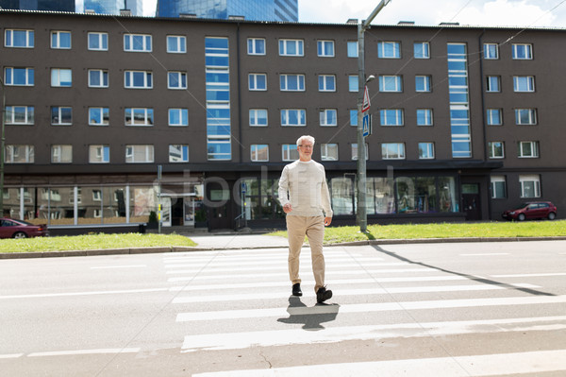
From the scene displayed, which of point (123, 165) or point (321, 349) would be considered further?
point (123, 165)

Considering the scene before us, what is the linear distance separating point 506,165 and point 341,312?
33463 millimetres

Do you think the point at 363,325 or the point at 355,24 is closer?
the point at 363,325

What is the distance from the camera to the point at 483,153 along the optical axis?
32.9 metres

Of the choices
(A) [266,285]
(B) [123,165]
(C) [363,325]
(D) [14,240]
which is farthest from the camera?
(B) [123,165]

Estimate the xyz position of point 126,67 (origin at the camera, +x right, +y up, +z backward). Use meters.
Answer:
(-11.11, 8.60, -29.53)

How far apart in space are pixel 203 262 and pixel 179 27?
84.7 ft

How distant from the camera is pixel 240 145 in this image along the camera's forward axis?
3050 cm

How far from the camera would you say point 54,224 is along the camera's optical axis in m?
27.9

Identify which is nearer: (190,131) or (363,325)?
(363,325)

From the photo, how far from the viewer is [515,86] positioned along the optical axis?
112ft

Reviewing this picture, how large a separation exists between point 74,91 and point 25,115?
3.60 m

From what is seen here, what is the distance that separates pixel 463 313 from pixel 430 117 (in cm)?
3035

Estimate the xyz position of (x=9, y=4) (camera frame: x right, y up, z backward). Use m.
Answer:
(-39.42, 26.55, -59.88)

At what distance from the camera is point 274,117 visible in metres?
31.0

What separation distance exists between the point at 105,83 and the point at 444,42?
1028 inches

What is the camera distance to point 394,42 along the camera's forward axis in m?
32.7

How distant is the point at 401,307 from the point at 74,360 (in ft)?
11.4

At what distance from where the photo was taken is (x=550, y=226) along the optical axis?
15680mm

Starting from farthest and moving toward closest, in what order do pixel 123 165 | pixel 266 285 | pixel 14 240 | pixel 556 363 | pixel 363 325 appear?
pixel 123 165 > pixel 14 240 > pixel 266 285 > pixel 363 325 > pixel 556 363

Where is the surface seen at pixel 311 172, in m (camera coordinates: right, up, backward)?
(0.36, 0.20, -5.25)

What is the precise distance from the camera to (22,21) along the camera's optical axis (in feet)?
94.6

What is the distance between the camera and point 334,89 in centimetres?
3181
